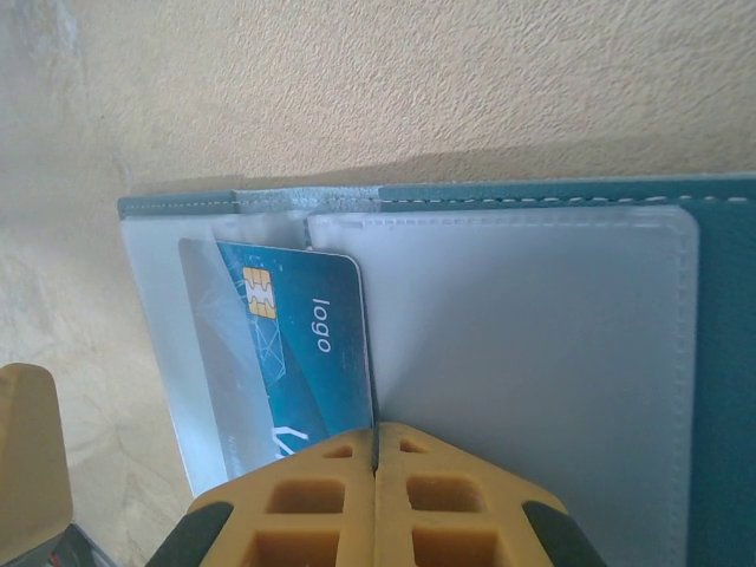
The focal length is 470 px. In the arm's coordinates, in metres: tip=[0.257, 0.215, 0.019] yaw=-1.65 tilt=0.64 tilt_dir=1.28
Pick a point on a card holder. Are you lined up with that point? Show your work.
Card holder: at (532, 331)
Where the gripper would land if lowered straight down: (406, 423)
Error right in the picture ≈ 0.026 m
Error up in the picture ≈ 0.032 m
Picture right, in the arm's axes = (cos(yaw), sin(yaw)) = (cos(-1.65), sin(-1.65)) = (-0.079, -0.997)
Picture up, in the arm's axes = (-sin(yaw), cos(yaw)) = (0.997, -0.079)
Move = error right · picture right + error up · picture up = 0.026 · (-0.079, -0.997) + 0.032 · (0.997, -0.079) = (0.030, -0.028) m
Goal = tip + move = (0.257, 0.215) + (0.030, -0.028) = (0.287, 0.187) m
Length of the move = √(0.030² + (-0.028)²) = 0.041 m
Lined up (within 0.02 m)? 0.041 ≥ 0.02, so no
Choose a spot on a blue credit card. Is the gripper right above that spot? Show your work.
Blue credit card: at (300, 295)
Where the gripper would land if lowered straight down: (406, 423)
Error right in the picture ≈ -0.018 m
Error up in the picture ≈ 0.030 m
Picture right, in the arm's axes = (cos(yaw), sin(yaw)) = (cos(-1.65), sin(-1.65)) = (-0.079, -0.997)
Picture up, in the arm's axes = (-sin(yaw), cos(yaw)) = (0.997, -0.079)
Move = error right · picture right + error up · picture up = -0.018 · (-0.079, -0.997) + 0.030 · (0.997, -0.079) = (0.031, 0.016) m
Goal = tip + move = (0.257, 0.215) + (0.031, 0.016) = (0.288, 0.231) m
Length of the move = √(0.031² + 0.016²) = 0.035 m
Lined up (within 0.02 m)? 0.035 ≥ 0.02, so no
